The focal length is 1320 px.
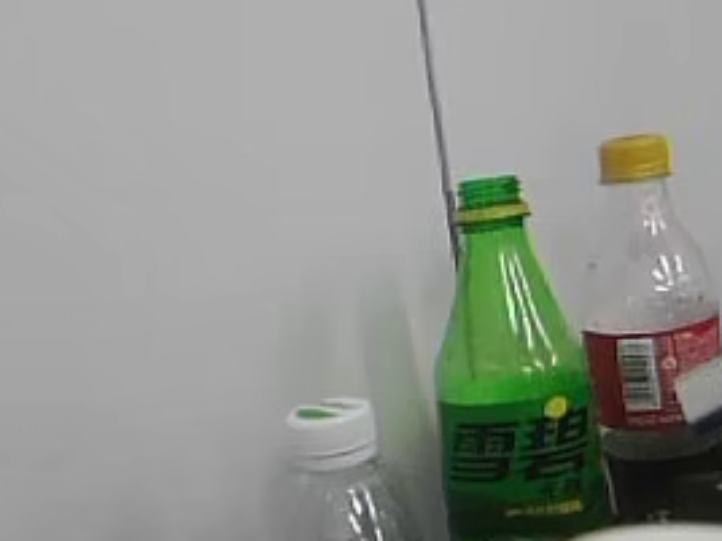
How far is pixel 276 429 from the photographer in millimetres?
556

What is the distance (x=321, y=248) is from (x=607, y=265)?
126 millimetres

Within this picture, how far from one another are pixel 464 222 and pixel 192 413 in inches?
5.21

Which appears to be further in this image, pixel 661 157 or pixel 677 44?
pixel 677 44

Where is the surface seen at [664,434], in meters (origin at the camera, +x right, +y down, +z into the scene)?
(0.133, 0.072, 0.571)

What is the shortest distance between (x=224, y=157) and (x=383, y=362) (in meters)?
0.122

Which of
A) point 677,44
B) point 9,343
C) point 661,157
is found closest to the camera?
point 9,343

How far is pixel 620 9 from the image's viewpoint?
690 mm

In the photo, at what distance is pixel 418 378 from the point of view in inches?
23.91

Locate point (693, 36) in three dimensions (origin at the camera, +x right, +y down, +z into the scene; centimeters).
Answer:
(18.4, -12.9, 73.2)

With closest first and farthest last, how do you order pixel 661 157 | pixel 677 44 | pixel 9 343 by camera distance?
pixel 9 343, pixel 661 157, pixel 677 44

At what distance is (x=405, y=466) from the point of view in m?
0.604

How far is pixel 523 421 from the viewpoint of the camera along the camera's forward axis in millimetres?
493

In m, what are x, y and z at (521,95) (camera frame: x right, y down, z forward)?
(0.078, -0.085, 0.645)

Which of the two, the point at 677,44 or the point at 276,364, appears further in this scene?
the point at 677,44

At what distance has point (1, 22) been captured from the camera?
0.477 m

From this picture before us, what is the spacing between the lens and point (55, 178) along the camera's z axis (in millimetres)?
491

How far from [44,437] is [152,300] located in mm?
67

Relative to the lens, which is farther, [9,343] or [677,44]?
[677,44]

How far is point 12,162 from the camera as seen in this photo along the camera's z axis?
1.576 ft

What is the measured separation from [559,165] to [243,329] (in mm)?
204

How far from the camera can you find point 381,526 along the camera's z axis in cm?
46.7

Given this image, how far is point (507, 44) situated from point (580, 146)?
7.1cm
